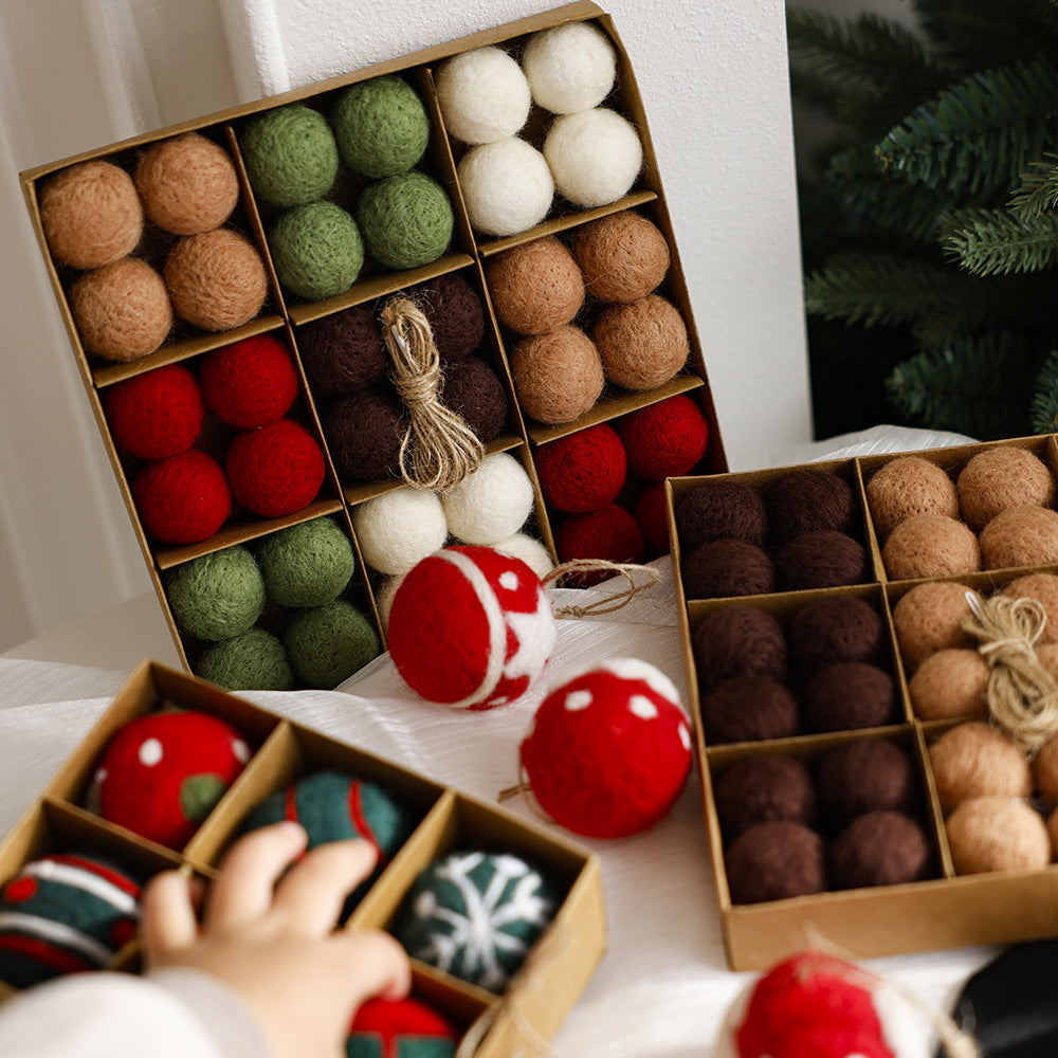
Q1. Width across the felt ball at pixel (608, 749), please.
A) 14 mm
B) 49 mm
C) 27 mm
A1. B

Q2. Width across the white felt ball at pixel (594, 156), please.
A) 109 mm
B) 29 mm
C) 57 mm
A2. B

Q3. I'm about to grab the green felt ball at pixel (380, 127). How wide is it?
A3. 30 mm

